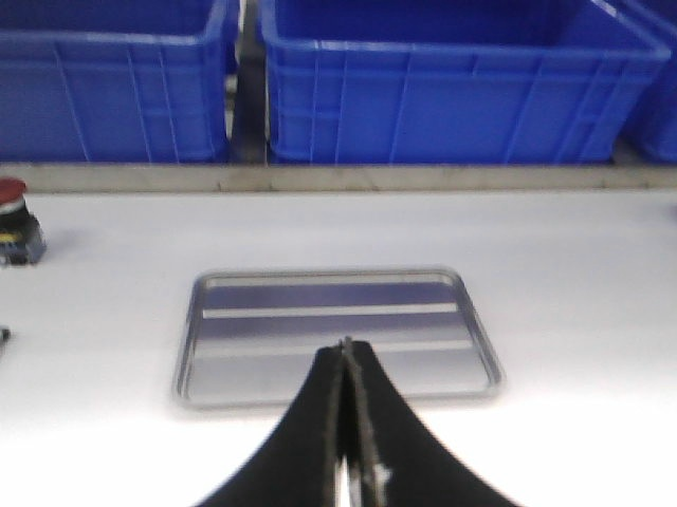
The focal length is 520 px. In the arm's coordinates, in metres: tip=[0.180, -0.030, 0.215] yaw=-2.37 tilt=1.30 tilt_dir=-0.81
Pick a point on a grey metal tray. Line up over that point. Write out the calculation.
Grey metal tray: pixel (257, 327)
Spot straight below the gripper: below the image
Offset right in the image ≈ -0.065 m
Offset up in the image ≈ 0.222 m
Image right, in the arm's axes = (cos(yaw), sin(yaw)) = (cos(-2.37), sin(-2.37)) = (-0.717, -0.697)
Image up, in the arm's axes = (-sin(yaw), cos(yaw)) = (0.697, -0.717)
Move = offset right × image right + offset up × image up = -0.065 × (-0.717, -0.697) + 0.222 × (0.697, -0.717) = (0.201, -0.114) m
Goal = tip + move = (0.180, -0.030) + (0.201, -0.114) = (0.381, -0.144) m
Length of the move = √(0.201² + (-0.114)²) = 0.231 m
Lined up before moving (within 0.02 m)? 0.231 ≥ 0.02, so no
